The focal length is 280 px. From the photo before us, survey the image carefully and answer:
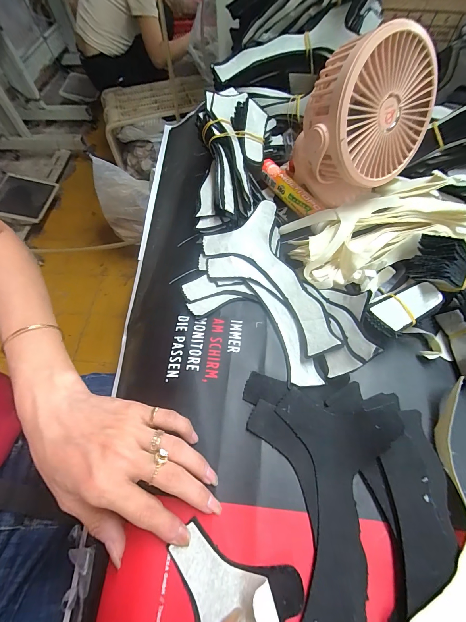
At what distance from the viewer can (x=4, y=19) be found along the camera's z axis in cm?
153.3

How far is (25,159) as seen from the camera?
144.2 centimetres

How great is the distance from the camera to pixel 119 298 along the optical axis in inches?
44.51

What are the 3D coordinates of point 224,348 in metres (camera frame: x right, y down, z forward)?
(-0.008, 0.038, 0.285)

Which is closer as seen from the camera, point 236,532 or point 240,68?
point 236,532

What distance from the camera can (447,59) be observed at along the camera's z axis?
16.44 inches

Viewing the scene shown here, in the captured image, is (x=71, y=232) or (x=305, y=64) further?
(x=71, y=232)

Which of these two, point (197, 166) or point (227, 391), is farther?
point (197, 166)

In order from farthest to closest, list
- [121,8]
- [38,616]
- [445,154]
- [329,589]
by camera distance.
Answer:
[121,8], [445,154], [38,616], [329,589]

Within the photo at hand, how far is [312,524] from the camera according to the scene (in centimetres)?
21.3

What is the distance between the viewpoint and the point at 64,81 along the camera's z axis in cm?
156.4

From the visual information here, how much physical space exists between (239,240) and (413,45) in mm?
225

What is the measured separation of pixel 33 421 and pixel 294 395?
0.212 meters

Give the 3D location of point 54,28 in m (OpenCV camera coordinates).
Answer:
(-0.980, -1.551, 1.563)

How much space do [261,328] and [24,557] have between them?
348mm

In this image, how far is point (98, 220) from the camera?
4.342ft

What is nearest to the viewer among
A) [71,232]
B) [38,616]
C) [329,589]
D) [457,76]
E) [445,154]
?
[329,589]

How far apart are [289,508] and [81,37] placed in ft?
5.357

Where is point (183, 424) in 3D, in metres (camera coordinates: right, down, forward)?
(-0.040, 0.091, 0.230)

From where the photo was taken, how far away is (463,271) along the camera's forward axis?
0.261 m

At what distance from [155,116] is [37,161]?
0.818 meters

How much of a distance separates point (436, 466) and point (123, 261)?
122.1cm

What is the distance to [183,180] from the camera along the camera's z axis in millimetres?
456
